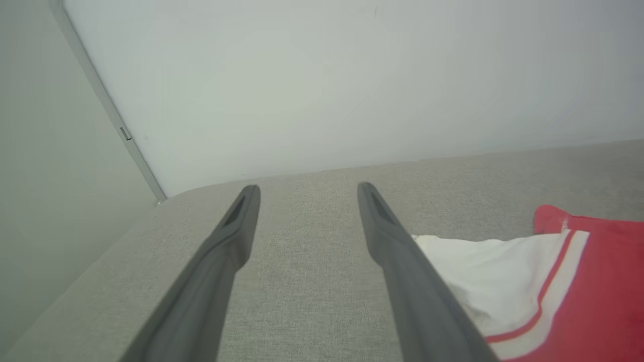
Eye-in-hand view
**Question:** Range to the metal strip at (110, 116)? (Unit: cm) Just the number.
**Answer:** 60.2

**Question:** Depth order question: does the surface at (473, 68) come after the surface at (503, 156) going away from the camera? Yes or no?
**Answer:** Yes

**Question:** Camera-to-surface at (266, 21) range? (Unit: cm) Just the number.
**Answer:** 50.2

